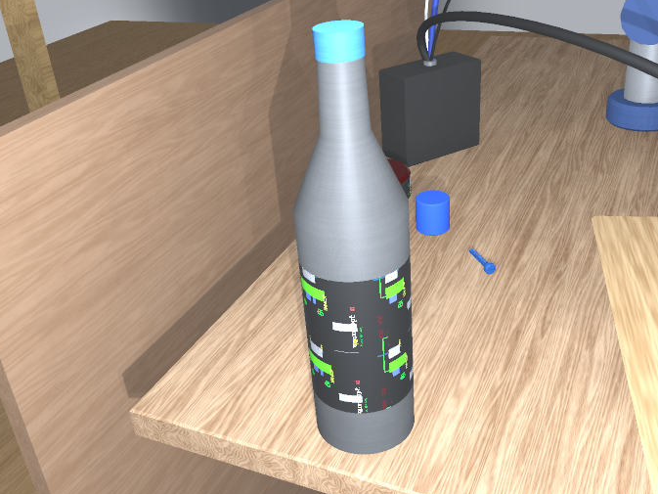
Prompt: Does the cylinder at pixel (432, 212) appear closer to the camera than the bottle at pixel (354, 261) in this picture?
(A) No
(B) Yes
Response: (A) No

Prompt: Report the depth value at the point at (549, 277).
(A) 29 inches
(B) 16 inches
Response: (A) 29 inches

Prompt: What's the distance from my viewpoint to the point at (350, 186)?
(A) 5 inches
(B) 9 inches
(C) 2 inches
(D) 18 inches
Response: (D) 18 inches

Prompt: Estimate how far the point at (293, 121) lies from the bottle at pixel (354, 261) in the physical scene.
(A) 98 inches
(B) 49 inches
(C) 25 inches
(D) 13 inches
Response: (C) 25 inches

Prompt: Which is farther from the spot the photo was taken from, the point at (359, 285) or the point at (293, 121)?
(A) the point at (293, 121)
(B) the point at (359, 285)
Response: (A) the point at (293, 121)

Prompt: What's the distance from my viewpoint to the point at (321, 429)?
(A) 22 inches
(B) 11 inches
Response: (A) 22 inches

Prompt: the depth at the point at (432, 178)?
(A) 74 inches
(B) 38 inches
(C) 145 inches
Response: (B) 38 inches

